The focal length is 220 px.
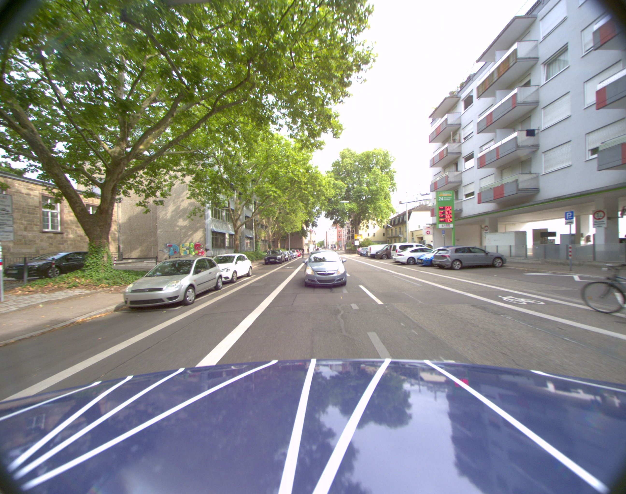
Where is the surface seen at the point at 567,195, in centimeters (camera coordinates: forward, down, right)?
(1260, -311, 1452)

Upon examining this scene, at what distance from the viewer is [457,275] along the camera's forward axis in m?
11.9

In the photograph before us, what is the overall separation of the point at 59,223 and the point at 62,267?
13.4 m

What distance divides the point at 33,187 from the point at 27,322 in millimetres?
21881

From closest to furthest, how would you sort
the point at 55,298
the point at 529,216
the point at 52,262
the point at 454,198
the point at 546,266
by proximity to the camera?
1. the point at 55,298
2. the point at 52,262
3. the point at 546,266
4. the point at 529,216
5. the point at 454,198

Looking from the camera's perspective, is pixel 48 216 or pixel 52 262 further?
pixel 48 216

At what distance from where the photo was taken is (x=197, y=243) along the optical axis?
2632cm

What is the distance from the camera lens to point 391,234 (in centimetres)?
7100

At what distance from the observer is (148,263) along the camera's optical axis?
25.6 meters

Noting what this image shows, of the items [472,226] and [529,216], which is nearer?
[529,216]

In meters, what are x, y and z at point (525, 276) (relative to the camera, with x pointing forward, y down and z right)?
(10.70, 1.31, 10.30)

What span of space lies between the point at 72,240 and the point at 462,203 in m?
38.2

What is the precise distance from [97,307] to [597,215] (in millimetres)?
23145

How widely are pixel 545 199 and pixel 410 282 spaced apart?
1183cm

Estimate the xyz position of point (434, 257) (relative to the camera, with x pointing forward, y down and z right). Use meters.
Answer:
(15.03, 0.53, 8.24)

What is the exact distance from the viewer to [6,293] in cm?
825

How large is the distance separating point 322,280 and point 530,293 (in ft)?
23.2

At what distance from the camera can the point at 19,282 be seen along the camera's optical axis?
10.1 meters

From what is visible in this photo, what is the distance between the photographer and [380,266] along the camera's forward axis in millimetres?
18010

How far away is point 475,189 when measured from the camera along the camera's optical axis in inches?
792

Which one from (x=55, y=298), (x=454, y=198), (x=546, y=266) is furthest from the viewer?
(x=454, y=198)

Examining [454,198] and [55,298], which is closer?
[55,298]

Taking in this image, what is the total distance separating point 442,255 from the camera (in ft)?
47.1
